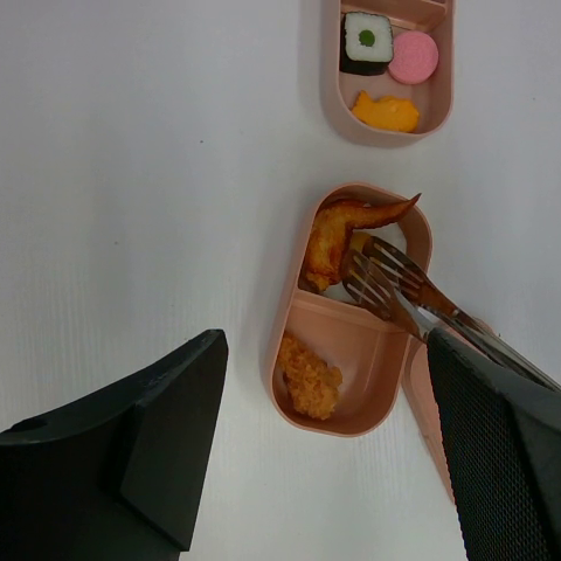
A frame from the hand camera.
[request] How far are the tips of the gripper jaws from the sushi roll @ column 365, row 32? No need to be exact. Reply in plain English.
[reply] I'd put it at 12 inches.
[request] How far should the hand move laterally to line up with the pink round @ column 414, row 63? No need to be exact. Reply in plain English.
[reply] It's 3 inches right.
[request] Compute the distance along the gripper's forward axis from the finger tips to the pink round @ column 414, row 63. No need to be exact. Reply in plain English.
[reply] Around 12 inches to go.
